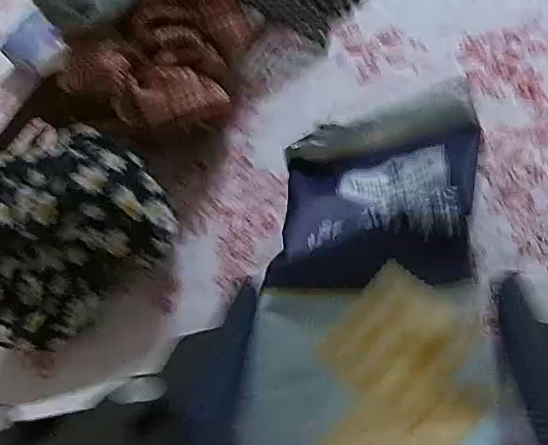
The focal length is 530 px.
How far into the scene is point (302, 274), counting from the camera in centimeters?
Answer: 11.4 centimetres
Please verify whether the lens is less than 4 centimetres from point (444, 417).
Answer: no
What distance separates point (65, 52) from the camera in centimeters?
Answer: 19.4 centimetres
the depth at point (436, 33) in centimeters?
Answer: 19.1 centimetres
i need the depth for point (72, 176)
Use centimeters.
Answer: 14.3 centimetres
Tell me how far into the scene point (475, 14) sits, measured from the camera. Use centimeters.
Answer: 19.0 centimetres
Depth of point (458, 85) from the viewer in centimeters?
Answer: 17.2 centimetres
